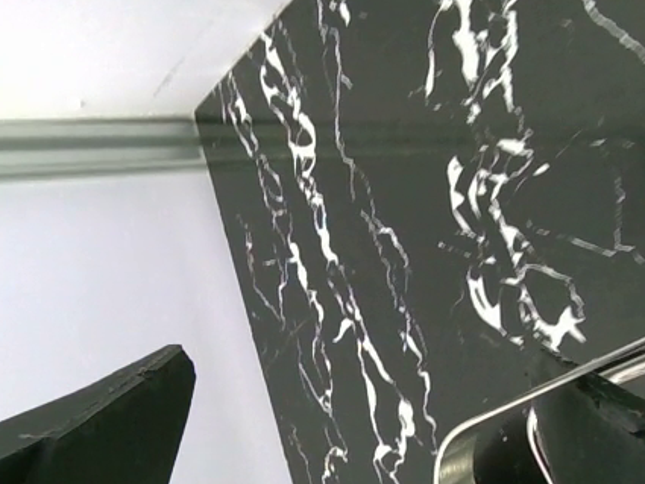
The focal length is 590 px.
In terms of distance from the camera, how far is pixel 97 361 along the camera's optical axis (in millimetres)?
392

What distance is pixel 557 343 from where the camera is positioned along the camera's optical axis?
0.23 m

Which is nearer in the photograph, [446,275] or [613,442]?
[613,442]

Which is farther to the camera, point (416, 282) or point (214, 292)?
point (214, 292)

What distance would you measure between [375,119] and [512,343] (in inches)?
5.14

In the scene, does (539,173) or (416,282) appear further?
(416,282)

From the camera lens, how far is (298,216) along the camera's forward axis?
0.37 meters

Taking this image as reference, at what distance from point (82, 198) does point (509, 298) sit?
0.30 metres

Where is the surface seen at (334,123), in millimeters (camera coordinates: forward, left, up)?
(328, -7, 64)

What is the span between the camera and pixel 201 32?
358mm

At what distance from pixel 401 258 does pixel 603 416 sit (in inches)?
7.93

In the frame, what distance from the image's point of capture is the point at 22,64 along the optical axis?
1.117 feet

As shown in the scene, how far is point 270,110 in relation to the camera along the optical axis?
0.38m

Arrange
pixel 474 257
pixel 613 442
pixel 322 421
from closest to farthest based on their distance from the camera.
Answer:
pixel 613 442 < pixel 474 257 < pixel 322 421

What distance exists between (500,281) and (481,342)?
0.103 ft

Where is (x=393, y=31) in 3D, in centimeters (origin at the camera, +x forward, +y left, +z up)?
(28.5, -3.4, 10.0)

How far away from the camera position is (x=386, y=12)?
0.29 m

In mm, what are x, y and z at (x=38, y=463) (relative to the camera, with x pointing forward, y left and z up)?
(80, 38, -30)

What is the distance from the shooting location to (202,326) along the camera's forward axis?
0.43m

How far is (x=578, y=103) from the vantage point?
214 mm

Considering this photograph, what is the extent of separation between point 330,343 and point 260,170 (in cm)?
12.2

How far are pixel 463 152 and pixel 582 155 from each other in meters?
0.06

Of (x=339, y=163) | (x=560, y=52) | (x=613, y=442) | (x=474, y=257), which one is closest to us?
(x=613, y=442)
